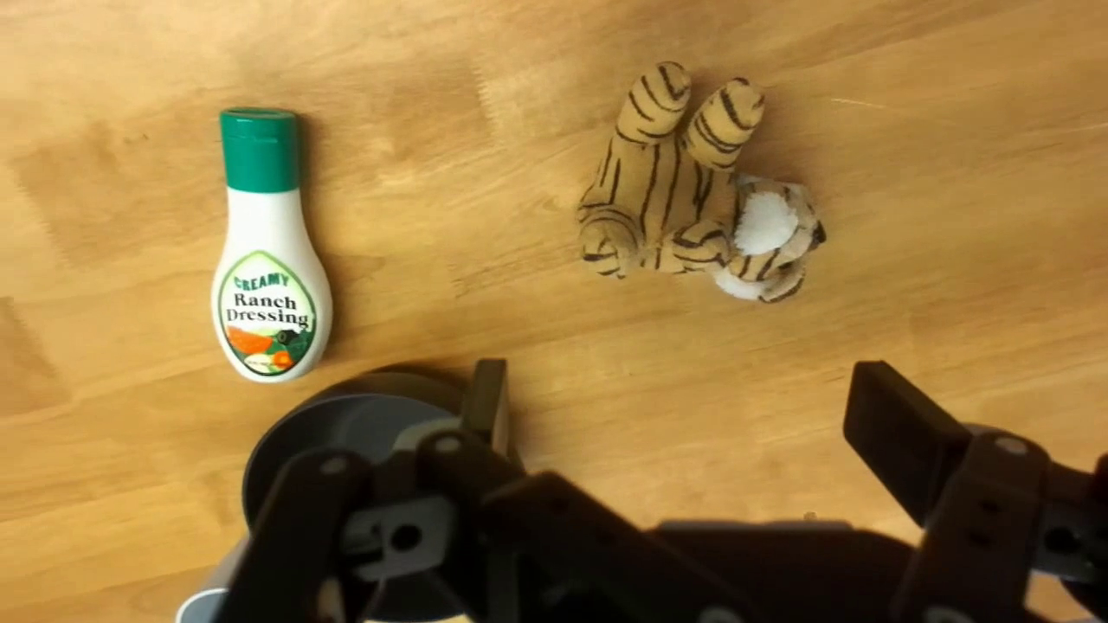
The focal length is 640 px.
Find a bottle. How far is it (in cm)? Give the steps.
Pixel: (266, 247)
Opposite edges: (272, 111), (272, 383)
Span in the image = 383 - 111 = 272 px
Physical span ≈ 15.0 cm
Depth = focal length · physical span / span in the image = 640 · 15.0 / 272 = 35.3 cm
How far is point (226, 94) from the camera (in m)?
0.343
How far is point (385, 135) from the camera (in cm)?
34.9
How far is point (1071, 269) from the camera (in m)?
0.373
